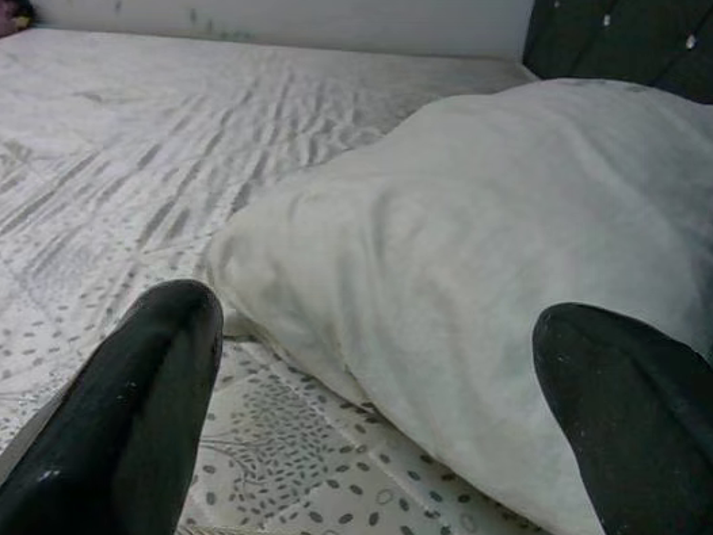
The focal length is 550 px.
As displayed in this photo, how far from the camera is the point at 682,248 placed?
32.2 cm

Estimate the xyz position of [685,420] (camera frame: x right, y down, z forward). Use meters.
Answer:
(0.039, 0.018, 0.064)

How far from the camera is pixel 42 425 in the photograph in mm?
61

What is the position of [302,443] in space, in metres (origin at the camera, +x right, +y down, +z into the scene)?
(-0.036, 0.117, 0.357)

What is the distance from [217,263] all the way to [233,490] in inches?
6.94

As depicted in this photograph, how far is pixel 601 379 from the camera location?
0.269 feet

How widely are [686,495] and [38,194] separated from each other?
70.7 cm

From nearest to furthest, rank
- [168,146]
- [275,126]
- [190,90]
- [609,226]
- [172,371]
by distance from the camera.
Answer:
[172,371] < [609,226] < [168,146] < [275,126] < [190,90]

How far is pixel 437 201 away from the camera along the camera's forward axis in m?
0.35

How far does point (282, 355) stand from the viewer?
0.42 m

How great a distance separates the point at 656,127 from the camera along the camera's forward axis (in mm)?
462

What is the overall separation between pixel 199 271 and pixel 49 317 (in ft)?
0.44

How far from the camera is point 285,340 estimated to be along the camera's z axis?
38.5cm

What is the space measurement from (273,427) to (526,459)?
0.599ft

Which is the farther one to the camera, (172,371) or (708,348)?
(708,348)

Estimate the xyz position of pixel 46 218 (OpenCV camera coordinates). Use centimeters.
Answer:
(-33.3, -5.2, 58.2)

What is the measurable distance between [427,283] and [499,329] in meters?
0.05

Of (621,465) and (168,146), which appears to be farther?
(168,146)

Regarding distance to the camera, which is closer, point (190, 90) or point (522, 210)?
point (522, 210)

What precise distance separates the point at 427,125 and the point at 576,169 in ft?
0.46

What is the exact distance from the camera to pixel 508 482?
247mm

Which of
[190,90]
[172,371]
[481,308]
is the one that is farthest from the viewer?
[190,90]

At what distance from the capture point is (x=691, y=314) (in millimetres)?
286
